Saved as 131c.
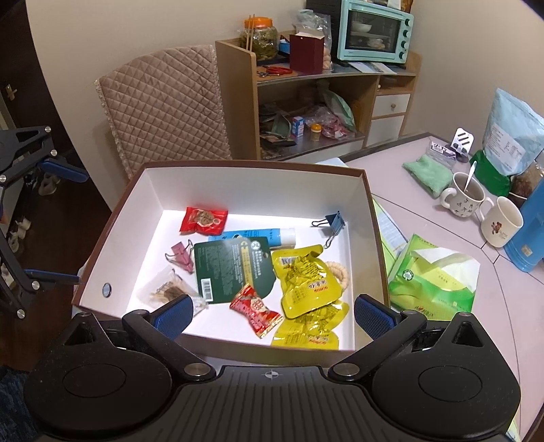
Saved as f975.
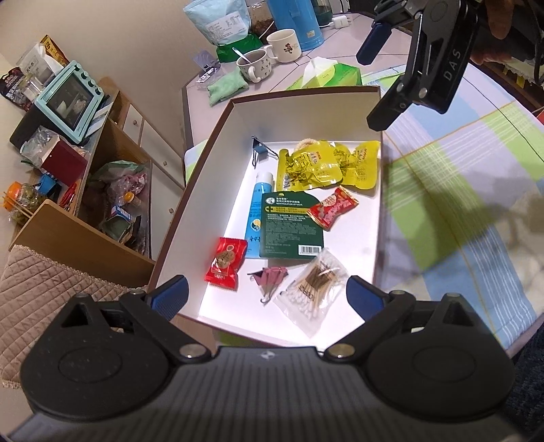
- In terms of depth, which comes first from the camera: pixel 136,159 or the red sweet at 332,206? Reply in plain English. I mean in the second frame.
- The red sweet at 332,206.
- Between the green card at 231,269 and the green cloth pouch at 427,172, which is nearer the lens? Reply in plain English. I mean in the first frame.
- Should be the green card.
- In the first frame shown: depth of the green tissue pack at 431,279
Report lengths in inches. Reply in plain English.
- Roughly 11.2in from the viewpoint.
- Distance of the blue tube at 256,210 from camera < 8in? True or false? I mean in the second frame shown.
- False
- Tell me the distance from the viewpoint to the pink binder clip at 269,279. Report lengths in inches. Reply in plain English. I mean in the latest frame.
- Looks like 12.6in.
